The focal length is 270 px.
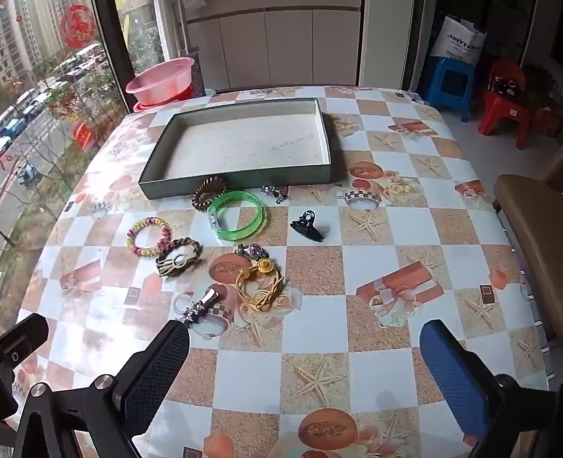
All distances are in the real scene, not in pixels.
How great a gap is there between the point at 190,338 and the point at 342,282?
179mm

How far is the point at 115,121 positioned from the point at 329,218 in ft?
4.923

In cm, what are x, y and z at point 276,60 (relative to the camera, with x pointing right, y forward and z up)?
(-5.6, 156.2, 110.9)

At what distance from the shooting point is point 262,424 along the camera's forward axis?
0.205 metres

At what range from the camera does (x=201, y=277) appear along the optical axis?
1.025ft

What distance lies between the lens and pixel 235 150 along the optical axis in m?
0.449

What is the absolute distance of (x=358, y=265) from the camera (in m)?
0.305

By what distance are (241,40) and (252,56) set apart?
0.138 metres

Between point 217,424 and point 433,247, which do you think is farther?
point 433,247

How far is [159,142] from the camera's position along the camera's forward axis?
1.471ft

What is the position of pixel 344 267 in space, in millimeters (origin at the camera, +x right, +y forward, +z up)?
(72, 305, -43)

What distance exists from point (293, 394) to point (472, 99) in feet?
7.004

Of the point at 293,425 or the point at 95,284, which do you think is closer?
the point at 293,425

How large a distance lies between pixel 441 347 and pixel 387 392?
0.176 m

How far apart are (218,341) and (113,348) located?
0.460ft

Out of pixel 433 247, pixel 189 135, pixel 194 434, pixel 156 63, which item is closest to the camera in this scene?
pixel 194 434

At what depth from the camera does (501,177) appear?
552 millimetres

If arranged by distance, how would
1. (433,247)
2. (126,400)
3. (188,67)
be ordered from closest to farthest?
(126,400) < (433,247) < (188,67)

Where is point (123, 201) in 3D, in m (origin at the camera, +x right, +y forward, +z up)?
(-0.270, 0.412, 0.050)

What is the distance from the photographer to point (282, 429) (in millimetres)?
200

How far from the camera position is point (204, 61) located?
5.147 ft

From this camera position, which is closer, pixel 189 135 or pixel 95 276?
pixel 95 276

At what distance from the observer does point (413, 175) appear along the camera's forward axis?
1.278 feet
